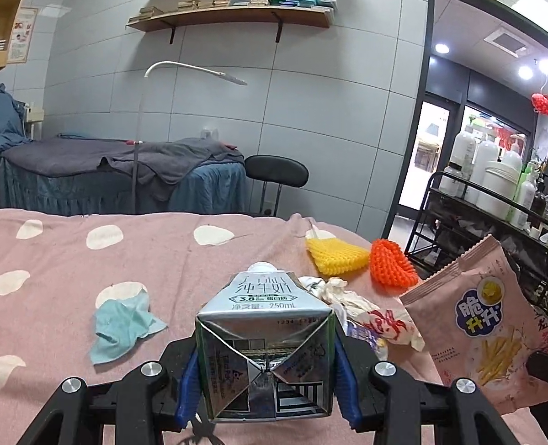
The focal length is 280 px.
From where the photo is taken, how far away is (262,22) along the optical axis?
1235 millimetres

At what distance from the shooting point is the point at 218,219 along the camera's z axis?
52.3cm

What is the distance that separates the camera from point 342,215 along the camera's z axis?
142.8cm

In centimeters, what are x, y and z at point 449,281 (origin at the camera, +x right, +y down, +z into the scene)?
(12.6, 4.0, 16.9)

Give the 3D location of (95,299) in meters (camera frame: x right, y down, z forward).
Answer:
(-0.223, 0.092, 0.290)

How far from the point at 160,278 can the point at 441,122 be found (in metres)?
4.588

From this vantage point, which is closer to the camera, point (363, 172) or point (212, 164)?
point (212, 164)

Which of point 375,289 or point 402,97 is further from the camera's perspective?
point 402,97

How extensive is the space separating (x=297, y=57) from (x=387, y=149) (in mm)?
651

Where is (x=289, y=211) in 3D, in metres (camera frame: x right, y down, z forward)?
(0.086, -0.060, 1.505)

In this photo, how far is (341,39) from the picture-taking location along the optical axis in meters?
1.161

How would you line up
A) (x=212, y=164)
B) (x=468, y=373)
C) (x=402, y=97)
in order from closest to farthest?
(x=468, y=373) < (x=212, y=164) < (x=402, y=97)

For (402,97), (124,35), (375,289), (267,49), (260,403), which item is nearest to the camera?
(260,403)

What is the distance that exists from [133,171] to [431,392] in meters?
0.964

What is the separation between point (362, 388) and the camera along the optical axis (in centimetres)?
6.9

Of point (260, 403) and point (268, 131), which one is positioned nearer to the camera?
point (260, 403)

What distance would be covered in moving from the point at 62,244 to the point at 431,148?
14.418 feet

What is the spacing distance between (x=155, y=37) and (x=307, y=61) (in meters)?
1.023

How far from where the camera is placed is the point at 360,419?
0.059 m

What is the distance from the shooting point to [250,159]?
54.11 inches

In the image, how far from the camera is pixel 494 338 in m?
0.136

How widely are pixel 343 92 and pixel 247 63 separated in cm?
52.6

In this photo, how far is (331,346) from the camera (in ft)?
0.284
